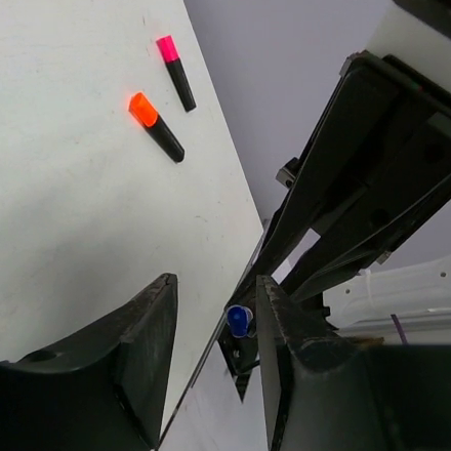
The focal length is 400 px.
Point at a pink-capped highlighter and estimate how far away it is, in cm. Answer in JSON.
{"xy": [166, 44], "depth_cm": 55.6}
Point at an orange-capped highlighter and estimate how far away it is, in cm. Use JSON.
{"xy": [142, 111], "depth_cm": 47.3}
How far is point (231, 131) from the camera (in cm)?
80.4
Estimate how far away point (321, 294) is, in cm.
55.3
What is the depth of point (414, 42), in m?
0.161
